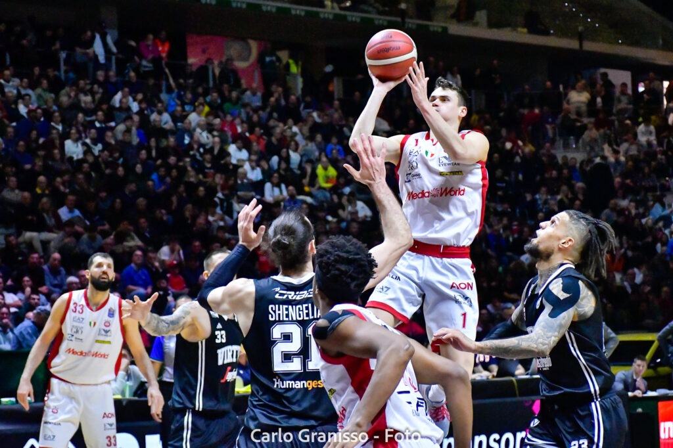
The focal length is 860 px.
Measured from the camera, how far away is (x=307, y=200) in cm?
1520

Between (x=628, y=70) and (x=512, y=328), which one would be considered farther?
(x=628, y=70)

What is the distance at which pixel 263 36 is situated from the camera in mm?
21094

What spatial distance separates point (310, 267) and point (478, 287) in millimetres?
10522

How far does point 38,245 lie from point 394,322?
25.5ft

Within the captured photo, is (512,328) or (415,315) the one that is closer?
(512,328)

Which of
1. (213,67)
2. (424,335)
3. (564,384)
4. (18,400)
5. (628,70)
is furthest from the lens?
(628,70)

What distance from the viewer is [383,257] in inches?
160

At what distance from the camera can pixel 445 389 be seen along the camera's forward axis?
11.2 ft

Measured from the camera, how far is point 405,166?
592cm

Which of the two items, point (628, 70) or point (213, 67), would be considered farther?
point (628, 70)

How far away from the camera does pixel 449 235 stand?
573cm

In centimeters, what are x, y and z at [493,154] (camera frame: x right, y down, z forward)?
(345, -154, 1891)

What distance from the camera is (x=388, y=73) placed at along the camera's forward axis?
549 cm

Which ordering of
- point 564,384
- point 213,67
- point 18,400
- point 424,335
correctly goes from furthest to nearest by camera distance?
point 213,67 → point 424,335 → point 18,400 → point 564,384

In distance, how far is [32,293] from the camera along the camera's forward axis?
1114cm

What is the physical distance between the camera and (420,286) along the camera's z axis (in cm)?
576

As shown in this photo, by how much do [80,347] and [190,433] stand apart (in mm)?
1935

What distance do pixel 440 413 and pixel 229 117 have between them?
11.6 m

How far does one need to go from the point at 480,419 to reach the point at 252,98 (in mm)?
10428

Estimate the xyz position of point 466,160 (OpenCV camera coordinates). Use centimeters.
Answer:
(85, -41, 558)

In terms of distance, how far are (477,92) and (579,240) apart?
1654 cm

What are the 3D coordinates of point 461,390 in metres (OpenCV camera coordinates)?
(0.50, 0.66, 3.40)
